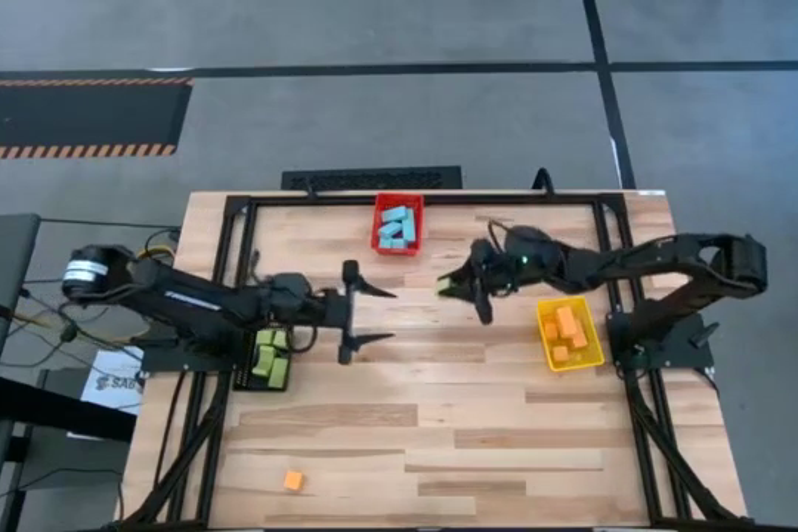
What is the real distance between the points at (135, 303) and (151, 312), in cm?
4.1
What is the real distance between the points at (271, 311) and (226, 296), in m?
0.08
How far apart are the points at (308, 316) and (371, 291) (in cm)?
11.9
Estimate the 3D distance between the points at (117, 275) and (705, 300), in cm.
93.7
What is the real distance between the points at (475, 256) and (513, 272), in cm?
8.0
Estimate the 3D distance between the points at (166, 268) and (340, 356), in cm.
30.8
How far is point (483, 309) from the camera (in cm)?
81.6
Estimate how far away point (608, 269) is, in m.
0.77
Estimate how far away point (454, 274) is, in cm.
91.4
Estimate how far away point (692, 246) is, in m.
0.69
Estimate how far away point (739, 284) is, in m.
0.66
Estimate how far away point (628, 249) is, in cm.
75.7
